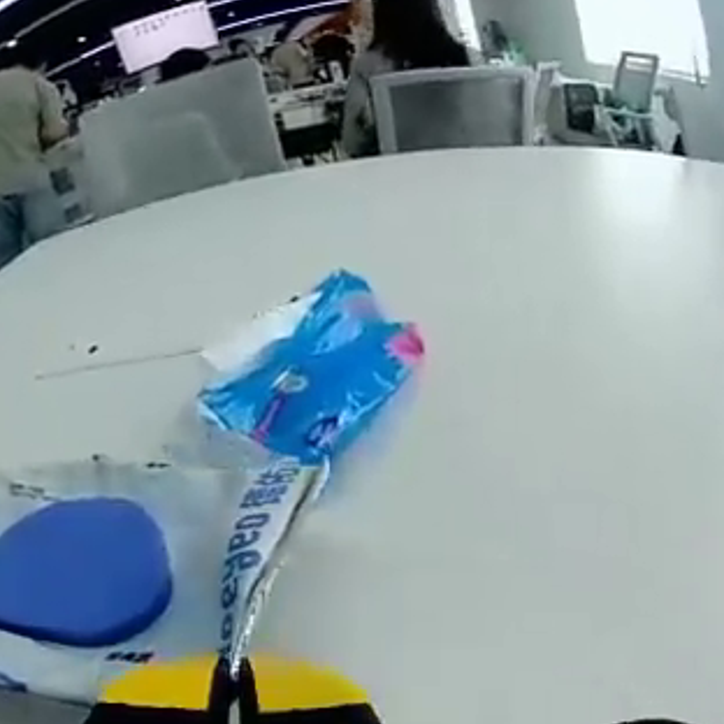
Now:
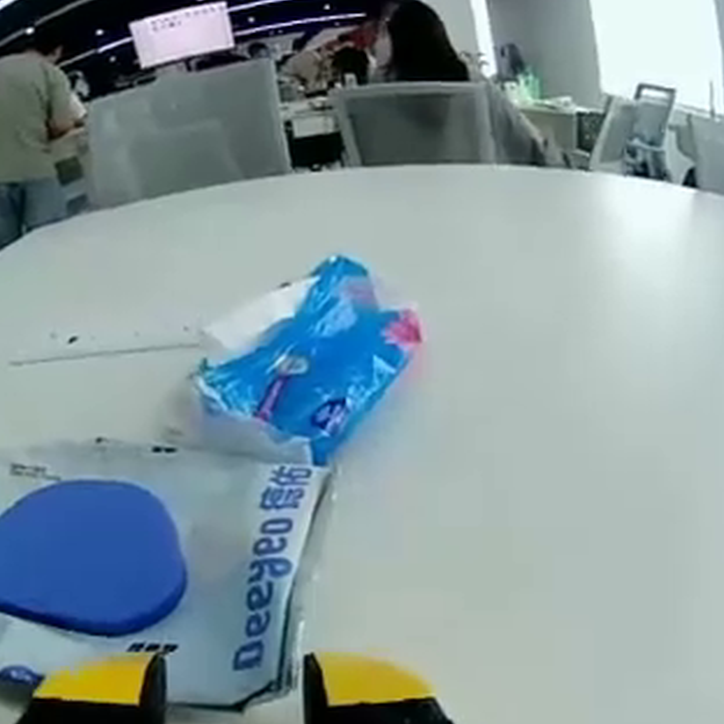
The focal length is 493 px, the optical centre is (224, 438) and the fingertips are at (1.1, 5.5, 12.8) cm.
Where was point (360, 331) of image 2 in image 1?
[362, 345]
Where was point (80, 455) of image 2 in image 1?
[78, 474]
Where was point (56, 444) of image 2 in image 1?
[55, 464]
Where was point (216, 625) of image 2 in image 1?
[197, 633]
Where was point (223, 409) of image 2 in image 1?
[222, 430]
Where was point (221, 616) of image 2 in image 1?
[202, 624]
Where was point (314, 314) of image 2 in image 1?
[315, 332]
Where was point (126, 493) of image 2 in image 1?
[120, 509]
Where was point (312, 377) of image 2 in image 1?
[310, 394]
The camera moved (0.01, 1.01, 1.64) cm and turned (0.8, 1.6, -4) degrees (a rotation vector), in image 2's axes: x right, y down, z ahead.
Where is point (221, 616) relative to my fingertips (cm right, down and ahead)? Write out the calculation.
Match in image 1: (202, 624)
Lens distortion: too large to triangulate
Depth ≈ 16.7 cm
Right of the camera ≈ -0.1 cm
Down from the camera ≈ 6.3 cm
From the fingertips = (right, down, depth) − fingertips = (-0.1, 6.3, 16.7) − (1.1, 5.5, 12.8) = (-1.2, 0.8, 3.9) cm
Between the fingers? no
